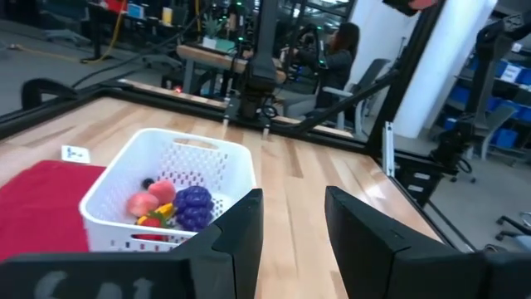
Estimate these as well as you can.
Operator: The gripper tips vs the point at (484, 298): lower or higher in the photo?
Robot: Higher.
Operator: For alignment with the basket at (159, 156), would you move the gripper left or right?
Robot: Left.
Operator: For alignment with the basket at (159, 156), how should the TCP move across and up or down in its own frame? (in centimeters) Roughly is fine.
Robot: 17 cm left / 9 cm down.
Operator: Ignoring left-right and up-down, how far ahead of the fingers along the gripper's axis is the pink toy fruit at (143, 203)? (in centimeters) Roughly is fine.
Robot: 19 cm.
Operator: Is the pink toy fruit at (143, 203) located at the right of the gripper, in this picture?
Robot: No.
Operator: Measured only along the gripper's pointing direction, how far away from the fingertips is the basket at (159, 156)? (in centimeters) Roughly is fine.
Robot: 27 cm.
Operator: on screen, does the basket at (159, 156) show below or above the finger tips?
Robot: Above.
